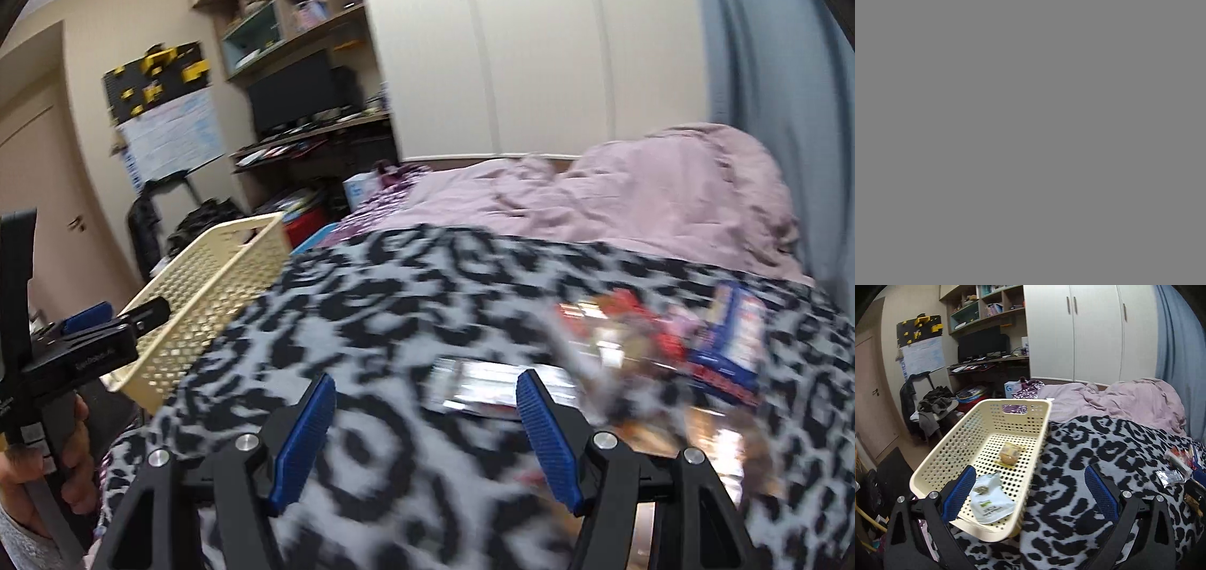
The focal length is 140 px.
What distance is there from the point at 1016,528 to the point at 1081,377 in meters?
1.295

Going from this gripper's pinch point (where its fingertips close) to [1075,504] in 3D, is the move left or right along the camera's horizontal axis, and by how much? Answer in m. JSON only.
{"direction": "right", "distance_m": 0.064}

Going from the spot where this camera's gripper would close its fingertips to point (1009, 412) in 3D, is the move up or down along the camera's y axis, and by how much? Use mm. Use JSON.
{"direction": "up", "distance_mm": 78}

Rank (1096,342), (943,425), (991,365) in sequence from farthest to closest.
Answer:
(943,425), (991,365), (1096,342)

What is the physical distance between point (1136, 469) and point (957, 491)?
27.2 centimetres

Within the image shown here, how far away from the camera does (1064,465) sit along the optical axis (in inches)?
8.62

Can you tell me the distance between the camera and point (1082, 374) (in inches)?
44.72

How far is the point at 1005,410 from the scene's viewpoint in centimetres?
35.9

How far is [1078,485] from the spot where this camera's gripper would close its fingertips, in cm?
10.6

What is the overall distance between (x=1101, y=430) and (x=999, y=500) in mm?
264

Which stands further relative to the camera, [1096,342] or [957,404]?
[957,404]

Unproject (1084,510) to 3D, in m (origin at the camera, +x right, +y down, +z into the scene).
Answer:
(0.075, 0.112, 0.148)

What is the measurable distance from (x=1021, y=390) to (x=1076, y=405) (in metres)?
0.728

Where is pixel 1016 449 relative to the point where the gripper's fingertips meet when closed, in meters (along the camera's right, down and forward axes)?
(-0.029, 0.013, 0.173)

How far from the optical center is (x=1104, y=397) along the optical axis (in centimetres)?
80.0

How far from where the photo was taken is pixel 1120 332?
0.734m

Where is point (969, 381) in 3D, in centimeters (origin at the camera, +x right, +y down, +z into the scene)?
(-112.4, -88.7, 224.9)

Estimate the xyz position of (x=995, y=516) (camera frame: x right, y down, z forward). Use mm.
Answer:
(-57, 146, 185)

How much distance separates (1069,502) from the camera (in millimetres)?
163

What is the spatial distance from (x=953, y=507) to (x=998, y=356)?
5.967 feet

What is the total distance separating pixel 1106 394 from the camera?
2.971 ft

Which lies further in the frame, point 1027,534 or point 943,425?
point 943,425

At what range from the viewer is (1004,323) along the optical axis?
4.497 feet

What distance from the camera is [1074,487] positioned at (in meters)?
0.182

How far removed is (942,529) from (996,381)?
2250 millimetres

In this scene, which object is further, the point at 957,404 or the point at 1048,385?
the point at 957,404

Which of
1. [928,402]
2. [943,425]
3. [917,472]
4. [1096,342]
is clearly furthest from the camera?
[943,425]
